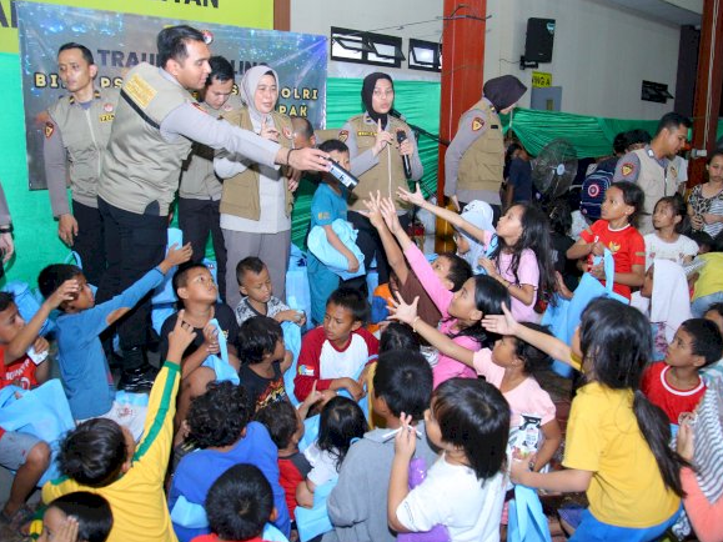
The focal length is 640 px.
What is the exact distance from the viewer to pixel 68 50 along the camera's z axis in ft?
12.2

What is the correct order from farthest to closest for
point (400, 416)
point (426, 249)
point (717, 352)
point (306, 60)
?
point (426, 249) > point (306, 60) > point (717, 352) > point (400, 416)

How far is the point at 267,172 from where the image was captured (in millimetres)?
3859

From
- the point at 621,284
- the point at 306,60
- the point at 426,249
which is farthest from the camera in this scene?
the point at 426,249

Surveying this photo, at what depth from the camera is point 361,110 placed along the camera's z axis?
598 cm

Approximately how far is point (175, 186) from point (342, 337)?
3.93 ft

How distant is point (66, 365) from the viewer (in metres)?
2.95

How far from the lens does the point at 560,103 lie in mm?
10043

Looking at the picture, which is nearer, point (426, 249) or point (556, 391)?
point (556, 391)

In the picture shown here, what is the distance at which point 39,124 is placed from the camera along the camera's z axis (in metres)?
4.11

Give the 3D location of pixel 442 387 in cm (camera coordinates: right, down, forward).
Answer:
(24, 34, 190)

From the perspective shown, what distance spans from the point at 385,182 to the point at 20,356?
250 cm

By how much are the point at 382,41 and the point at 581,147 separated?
366 cm

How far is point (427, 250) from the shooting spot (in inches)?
256

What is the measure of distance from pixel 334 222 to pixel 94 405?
73.4 inches

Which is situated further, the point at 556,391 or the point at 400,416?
the point at 556,391

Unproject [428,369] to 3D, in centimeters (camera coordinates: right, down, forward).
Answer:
(24, 35, 230)

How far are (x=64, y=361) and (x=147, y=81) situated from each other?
1380 millimetres

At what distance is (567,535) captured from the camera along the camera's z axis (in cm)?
264

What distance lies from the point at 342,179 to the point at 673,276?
1.97 meters

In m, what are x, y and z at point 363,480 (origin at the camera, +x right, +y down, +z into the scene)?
(0.01, 0.65, 2.01)

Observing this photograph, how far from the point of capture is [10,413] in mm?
2602

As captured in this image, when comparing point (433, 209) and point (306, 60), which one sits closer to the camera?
point (433, 209)
